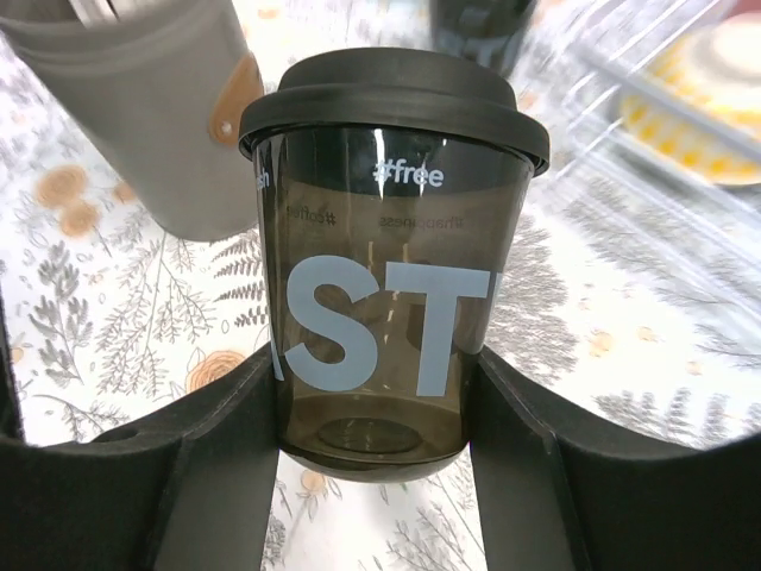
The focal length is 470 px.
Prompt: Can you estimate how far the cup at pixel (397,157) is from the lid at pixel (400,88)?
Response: Approx. 1.4 centimeters

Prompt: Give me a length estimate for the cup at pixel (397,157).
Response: Approx. 10.3 centimeters

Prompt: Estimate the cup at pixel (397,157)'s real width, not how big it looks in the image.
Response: Approx. 6.5 centimeters

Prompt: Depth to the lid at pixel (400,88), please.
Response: Approx. 9.5 centimeters

